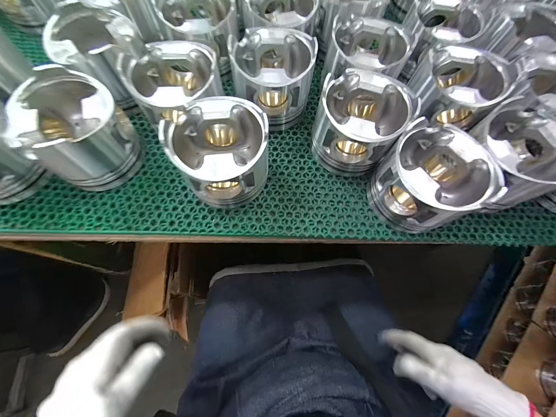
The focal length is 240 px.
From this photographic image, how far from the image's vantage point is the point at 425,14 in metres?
0.379

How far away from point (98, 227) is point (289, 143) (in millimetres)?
286

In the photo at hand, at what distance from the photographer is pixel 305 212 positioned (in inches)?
13.16

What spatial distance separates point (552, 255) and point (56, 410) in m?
1.255

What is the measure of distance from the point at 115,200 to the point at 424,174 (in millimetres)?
385

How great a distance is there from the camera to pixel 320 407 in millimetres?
279

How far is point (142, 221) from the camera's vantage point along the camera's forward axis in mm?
319

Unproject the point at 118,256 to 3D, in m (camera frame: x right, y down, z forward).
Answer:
(-0.565, 0.171, 0.860)

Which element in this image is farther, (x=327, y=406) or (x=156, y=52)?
(x=156, y=52)

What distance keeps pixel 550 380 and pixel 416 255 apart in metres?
0.522

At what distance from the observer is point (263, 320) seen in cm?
43.2

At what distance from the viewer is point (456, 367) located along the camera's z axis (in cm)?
31.6

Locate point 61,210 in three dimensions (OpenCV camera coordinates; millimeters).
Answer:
(-284, 2, 318)

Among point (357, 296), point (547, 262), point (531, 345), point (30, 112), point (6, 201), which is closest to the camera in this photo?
point (30, 112)

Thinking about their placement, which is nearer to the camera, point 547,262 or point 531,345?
point 531,345

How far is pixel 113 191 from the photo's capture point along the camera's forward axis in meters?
0.333

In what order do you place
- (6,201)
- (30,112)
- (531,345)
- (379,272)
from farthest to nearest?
(379,272), (531,345), (6,201), (30,112)

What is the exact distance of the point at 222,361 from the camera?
1.229 ft

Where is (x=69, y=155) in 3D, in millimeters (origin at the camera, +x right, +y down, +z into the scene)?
(-242, -61, 281)

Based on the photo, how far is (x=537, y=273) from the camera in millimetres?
807

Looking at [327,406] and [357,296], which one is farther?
[357,296]

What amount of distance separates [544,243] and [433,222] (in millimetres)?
161

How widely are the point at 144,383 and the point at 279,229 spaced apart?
0.214 metres
